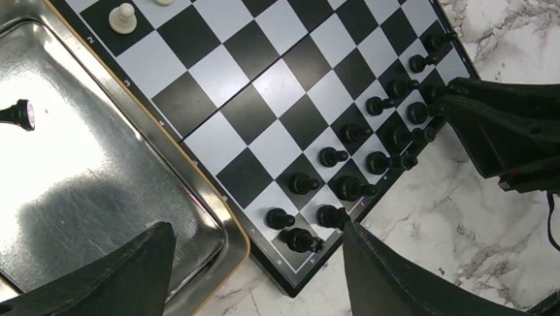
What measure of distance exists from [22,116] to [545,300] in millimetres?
550

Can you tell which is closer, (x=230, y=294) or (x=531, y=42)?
(x=230, y=294)

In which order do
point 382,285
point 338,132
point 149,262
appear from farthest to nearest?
point 338,132
point 149,262
point 382,285

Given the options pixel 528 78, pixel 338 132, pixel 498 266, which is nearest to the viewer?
pixel 338 132

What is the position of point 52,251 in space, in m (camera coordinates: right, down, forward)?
(-0.137, 0.056, 0.248)

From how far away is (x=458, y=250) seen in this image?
41.4 centimetres

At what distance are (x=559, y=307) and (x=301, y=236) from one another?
1.277 ft

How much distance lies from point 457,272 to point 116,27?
371 millimetres

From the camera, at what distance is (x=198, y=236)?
0.952ft

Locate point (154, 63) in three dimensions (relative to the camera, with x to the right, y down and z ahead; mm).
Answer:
(-79, -60, 269)

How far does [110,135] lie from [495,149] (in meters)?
0.30

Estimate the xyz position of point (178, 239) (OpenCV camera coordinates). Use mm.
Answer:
(-69, 56, 283)

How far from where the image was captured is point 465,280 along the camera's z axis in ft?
1.37

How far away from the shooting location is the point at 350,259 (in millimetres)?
131

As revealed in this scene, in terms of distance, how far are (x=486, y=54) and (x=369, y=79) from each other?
0.18m

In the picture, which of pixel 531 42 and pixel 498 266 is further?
pixel 531 42

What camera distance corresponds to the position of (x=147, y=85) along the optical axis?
0.872 ft

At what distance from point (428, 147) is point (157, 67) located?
0.26 metres

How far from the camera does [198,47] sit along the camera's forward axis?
0.28 meters

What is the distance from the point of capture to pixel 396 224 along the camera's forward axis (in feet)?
1.24

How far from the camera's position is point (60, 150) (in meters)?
0.25

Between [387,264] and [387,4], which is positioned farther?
[387,4]

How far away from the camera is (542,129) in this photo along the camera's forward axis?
0.31 m
